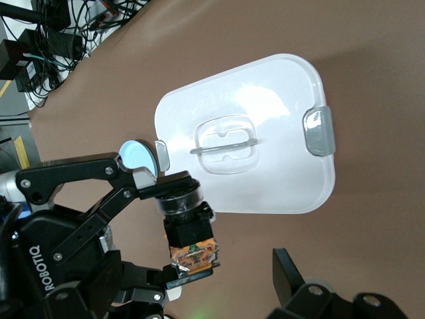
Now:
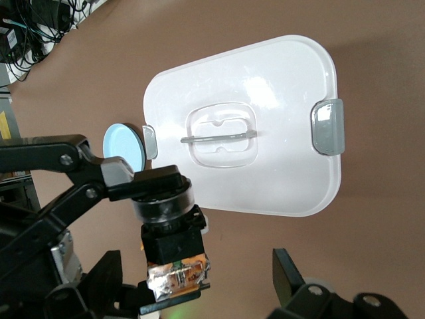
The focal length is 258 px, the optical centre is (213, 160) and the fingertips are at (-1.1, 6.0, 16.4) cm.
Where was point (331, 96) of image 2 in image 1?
[319, 104]
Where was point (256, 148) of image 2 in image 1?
[258, 154]
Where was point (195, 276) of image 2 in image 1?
[208, 257]
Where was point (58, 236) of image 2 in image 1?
[103, 228]
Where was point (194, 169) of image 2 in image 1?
[203, 177]
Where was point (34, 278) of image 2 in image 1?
[90, 260]
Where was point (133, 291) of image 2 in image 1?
[159, 273]
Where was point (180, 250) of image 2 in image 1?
[194, 235]
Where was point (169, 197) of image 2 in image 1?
[184, 194]
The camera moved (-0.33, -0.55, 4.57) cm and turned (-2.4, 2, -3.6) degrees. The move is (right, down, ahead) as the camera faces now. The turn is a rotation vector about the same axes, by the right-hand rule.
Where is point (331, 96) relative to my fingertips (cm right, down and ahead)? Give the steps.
In image 1: (319, 104)
Lens distortion: small
Without the rotation = (319, 104) rotated by (2.4, -2, 3.6) degrees = (313, 100)
Parallax in x = 313 − 331 = -18 px
Pixels from centre = 313 − 213 = 100 px
Depth = (focal length × move right − pixels from centre × move ahead) / parallax = (258 × (-0.33) − 100 × 4.57) / (-18) = (-85.14 − 457) / (-18) = -542.14 / (-18) = 30.1 cm
Right of the camera = (x − centre x) × depth / focal length = (331 − 213) × 30.1 / 258 = 13.8 cm
Down from the camera = (y − centre y) × depth / focal length = (96 − 160) × 30.1 / 258 = -7.5 cm
From the fingertips = (right, down, depth) − fingertips = (13.8, -7.5, 30.1) − (-1.1, 6.0, 16.4) = (14.9, -13.5, 13.7) cm
Is that point where the fingertips would close? no
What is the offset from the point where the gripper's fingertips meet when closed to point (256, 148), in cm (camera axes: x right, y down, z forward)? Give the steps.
In image 1: (258, 154)
Lens distortion: small
Without the rotation = (258, 154) rotated by (2.4, -2, 3.6) degrees = (249, 146)
Parallax in x = 249 − 256 = -7 px, too small to triangulate
Depth by eye ≈ 35.7 cm
Right of the camera = (x − centre x) × depth / focal length = (256 − 213) × 35.7 / 258 = 6.0 cm
Down from the camera = (y − centre y) × depth / focal length = (148 − 160) × 35.7 / 258 = -1.7 cm
From the fingertips = (right, down, depth) − fingertips = (6.0, -1.7, 35.7) − (-1.1, 6.0, 16.4) = (7.1, -7.7, 19.3) cm
Is that point where the fingertips would close? no
